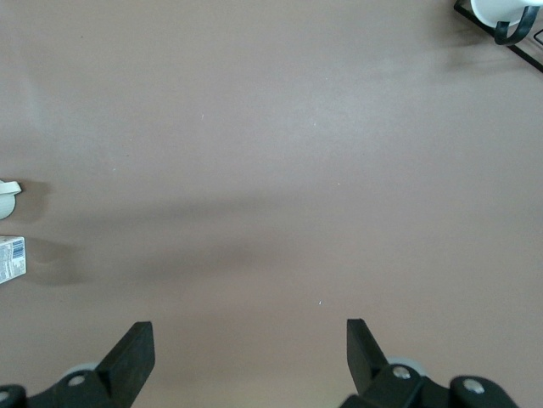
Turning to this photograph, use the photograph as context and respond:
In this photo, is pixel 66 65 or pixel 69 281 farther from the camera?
pixel 69 281

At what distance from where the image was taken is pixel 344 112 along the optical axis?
56.3cm

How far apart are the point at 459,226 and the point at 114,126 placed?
25.31 inches

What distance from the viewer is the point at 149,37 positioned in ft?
1.817

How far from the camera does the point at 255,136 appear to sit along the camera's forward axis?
22.64 inches

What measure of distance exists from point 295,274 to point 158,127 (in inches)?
14.31

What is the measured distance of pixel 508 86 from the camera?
54.7cm

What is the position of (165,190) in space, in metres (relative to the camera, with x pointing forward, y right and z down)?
(0.596, -0.196, -0.026)

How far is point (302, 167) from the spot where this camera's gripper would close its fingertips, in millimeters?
440

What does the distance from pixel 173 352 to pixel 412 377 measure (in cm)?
64.4

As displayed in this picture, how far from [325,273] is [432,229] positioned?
209 millimetres

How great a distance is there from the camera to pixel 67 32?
0.557 meters

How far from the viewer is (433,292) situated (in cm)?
61.1

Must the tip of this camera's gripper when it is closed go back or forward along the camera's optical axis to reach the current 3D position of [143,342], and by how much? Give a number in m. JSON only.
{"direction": "back", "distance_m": 0.026}

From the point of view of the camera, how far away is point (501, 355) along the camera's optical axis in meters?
0.627

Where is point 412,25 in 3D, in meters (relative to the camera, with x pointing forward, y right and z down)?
(0.537, 0.230, -0.297)

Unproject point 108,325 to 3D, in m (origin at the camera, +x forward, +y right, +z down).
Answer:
(0.645, -0.327, 0.238)

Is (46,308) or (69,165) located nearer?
(69,165)

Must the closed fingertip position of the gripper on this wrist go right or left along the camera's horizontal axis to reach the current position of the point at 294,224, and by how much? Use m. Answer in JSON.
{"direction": "right", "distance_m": 0.049}

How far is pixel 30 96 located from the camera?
0.576 m

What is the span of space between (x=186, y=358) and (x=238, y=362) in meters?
0.105

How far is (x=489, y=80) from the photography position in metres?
0.547

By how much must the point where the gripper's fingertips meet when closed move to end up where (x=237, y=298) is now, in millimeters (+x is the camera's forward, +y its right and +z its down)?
(462, -57, 118)

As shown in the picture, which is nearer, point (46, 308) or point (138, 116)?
point (138, 116)

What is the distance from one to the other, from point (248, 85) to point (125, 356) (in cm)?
51.3
